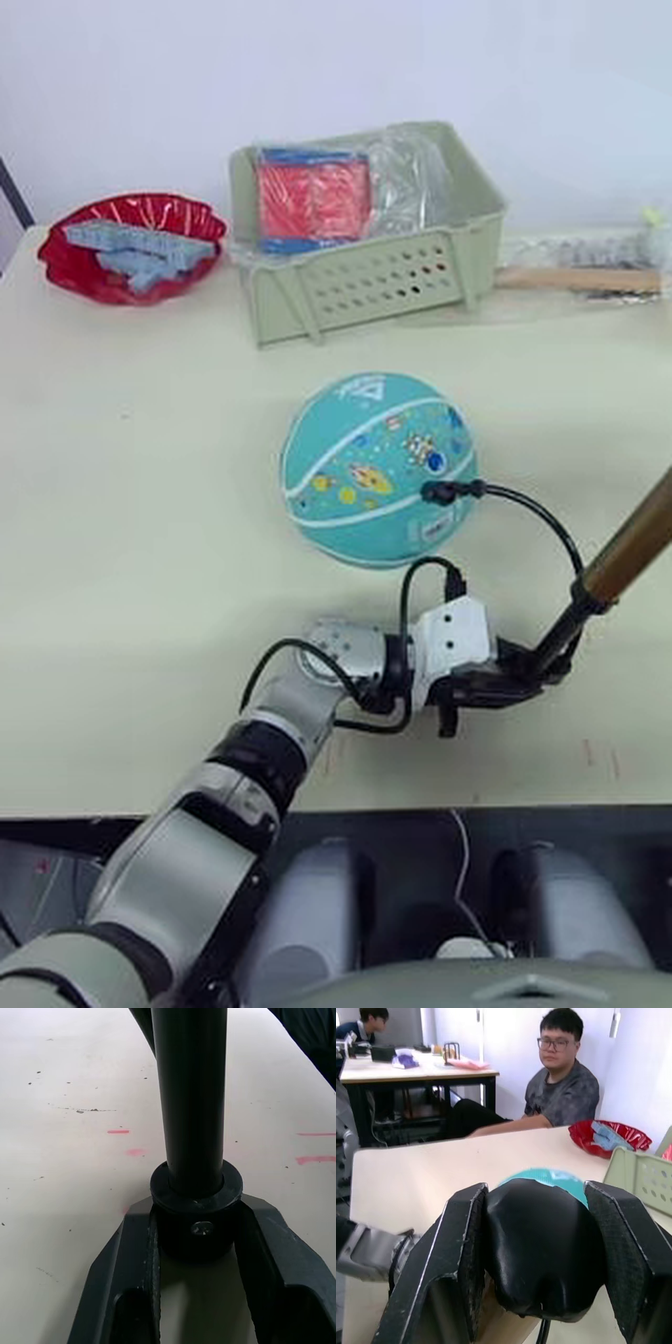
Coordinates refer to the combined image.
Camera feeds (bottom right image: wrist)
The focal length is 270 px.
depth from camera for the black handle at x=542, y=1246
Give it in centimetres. 7.1
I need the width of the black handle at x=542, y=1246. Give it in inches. 1.4
